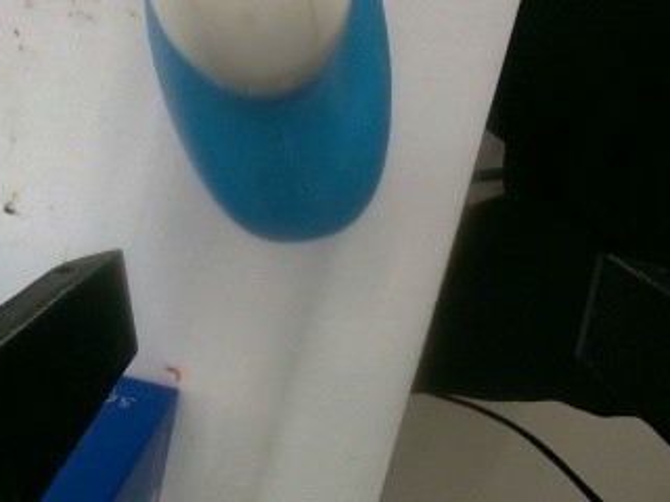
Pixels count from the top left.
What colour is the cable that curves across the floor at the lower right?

The cable is black.

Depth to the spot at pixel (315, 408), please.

283 mm.

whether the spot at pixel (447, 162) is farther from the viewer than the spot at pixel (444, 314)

No.

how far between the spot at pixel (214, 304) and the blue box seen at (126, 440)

86 mm.

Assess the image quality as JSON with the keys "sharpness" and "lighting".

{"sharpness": "slightly soft", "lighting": "dim and diffuse"}

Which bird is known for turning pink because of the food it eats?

The flamingo

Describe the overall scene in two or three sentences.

Two dark gripper fingers reach in from the left and right sides over a pale, slightly marked surface. A smooth, rounded two-tone object sits at the top, and the corner of a box with printed characters shows at the lower left. Beyond the slanted edge on the right are a large dark shape and a thin cable on the floor.

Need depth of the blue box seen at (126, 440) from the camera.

216 mm.

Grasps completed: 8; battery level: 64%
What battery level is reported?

64%

